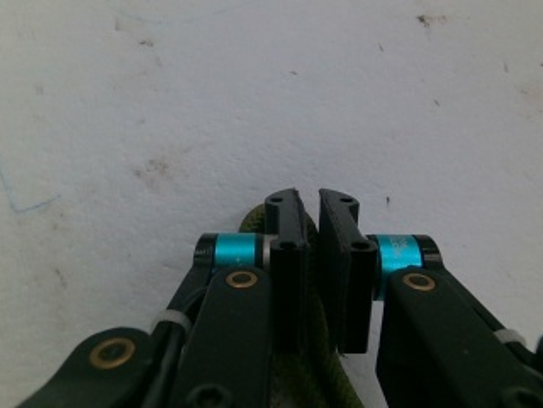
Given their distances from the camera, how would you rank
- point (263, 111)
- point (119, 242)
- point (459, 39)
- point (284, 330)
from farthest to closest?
point (459, 39) → point (263, 111) → point (119, 242) → point (284, 330)

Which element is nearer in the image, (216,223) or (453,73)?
(216,223)

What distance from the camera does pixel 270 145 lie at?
12.5 cm

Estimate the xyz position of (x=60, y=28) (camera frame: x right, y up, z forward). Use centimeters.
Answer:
(-8.1, 6.7, 14.1)

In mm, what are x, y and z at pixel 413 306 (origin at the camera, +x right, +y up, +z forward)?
(24, -17, 62)

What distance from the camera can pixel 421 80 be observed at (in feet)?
0.47

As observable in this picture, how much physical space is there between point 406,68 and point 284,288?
4.32 inches

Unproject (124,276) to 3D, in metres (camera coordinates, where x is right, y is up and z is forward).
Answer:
(-0.042, -0.020, 0.105)

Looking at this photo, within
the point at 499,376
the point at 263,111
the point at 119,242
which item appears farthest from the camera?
the point at 263,111

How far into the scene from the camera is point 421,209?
0.391ft

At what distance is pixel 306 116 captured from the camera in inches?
5.17

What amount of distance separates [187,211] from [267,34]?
81 mm

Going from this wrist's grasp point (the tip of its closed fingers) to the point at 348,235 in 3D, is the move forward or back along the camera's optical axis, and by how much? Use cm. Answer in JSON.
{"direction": "back", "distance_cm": 3.6}

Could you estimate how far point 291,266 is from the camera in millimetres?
76

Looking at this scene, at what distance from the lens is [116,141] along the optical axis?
122mm

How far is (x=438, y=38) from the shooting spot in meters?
0.15

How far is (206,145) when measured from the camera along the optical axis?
0.12 meters

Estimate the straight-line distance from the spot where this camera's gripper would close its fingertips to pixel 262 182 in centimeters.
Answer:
2.0

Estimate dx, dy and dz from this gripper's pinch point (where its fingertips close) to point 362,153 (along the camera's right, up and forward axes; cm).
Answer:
(2.1, 2.5, 1.3)

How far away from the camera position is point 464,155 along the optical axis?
129mm

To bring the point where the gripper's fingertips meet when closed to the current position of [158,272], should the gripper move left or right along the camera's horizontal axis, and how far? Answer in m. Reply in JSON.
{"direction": "left", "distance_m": 0.042}

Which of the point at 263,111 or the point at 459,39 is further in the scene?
the point at 459,39

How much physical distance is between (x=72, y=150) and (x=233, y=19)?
8.1 centimetres

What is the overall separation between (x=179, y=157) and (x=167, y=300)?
1.81 inches

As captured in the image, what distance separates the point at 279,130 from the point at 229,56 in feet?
0.12

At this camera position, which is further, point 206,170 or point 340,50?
point 340,50

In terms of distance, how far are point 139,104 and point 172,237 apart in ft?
0.17
